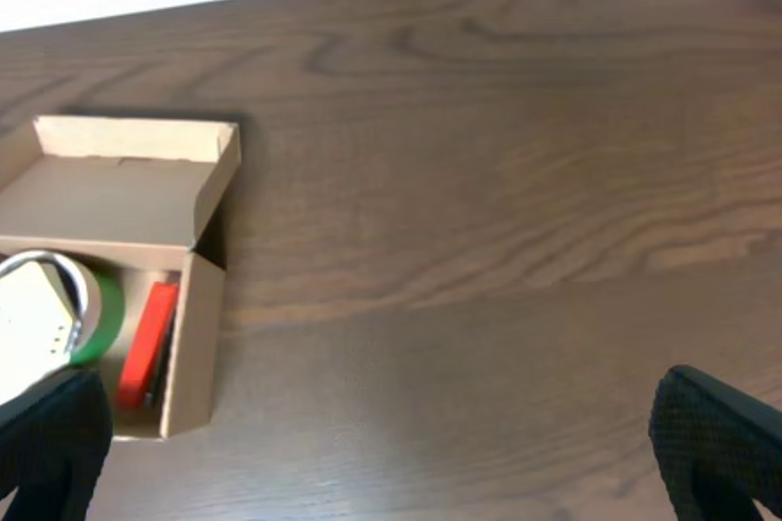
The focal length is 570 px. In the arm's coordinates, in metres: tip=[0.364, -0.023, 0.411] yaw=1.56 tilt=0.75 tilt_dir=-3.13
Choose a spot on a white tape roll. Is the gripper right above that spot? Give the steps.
White tape roll: pixel (87, 289)
Where the gripper would land: (390, 395)
Offset right in the picture ~ -0.238 m
Offset up in the picture ~ 0.077 m
Picture right, in the arm's axes = (cos(yaw), sin(yaw)) = (cos(1.56), sin(1.56)) = (0.011, 1.000)
Picture up, in the arm's axes = (-sin(yaw), cos(yaw)) = (-1.000, 0.011)
Move = offset right * picture right + offset up * picture up = -0.238 * (0.011, 1.000) + 0.077 * (-1.000, 0.011) = (-0.080, -0.237) m
Target = tip + move = (0.364, -0.023) + (-0.080, -0.237) = (0.284, -0.260) m
Distance to move = sqrt((-0.080)**2 + (-0.237)**2) = 0.250 m
Lined up (within 0.02 m)? 0.250 >= 0.02, so no
